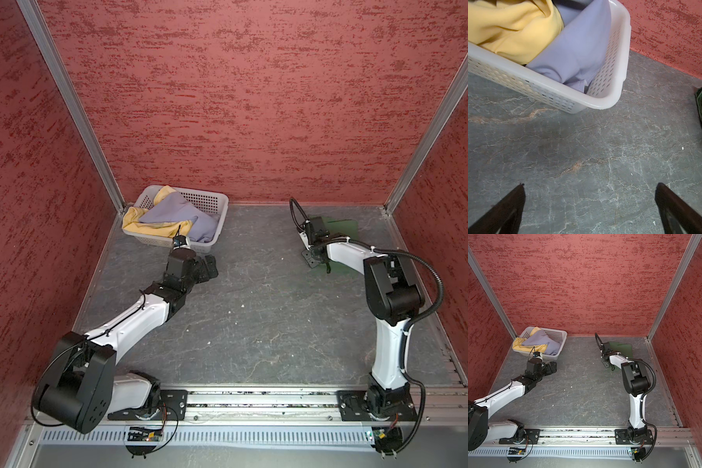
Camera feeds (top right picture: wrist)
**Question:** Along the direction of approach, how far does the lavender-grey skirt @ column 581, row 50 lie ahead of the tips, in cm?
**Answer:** ~12.4 cm

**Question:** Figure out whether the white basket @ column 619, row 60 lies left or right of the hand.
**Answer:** right

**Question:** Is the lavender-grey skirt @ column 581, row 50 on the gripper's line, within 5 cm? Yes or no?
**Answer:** no

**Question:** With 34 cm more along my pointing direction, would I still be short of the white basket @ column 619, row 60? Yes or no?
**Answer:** no

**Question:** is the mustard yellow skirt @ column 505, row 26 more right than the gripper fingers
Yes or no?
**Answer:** no

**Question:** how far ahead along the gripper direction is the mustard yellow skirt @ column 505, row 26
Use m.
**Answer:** ~0.107 m

